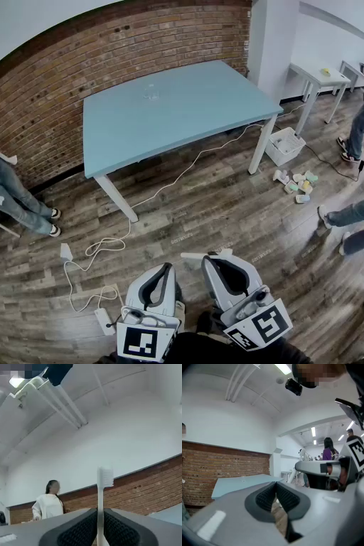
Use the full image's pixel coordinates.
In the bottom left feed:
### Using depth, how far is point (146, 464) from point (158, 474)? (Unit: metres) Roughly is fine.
Straight line: 0.26 metres.

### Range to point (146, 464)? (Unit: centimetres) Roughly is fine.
It's roughly 114 centimetres from the lens.

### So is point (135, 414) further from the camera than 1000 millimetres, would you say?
yes

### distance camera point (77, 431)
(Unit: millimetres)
2026 millimetres, roughly.

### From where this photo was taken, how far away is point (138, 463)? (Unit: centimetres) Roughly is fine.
Estimated at 120 centimetres.

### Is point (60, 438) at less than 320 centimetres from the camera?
yes

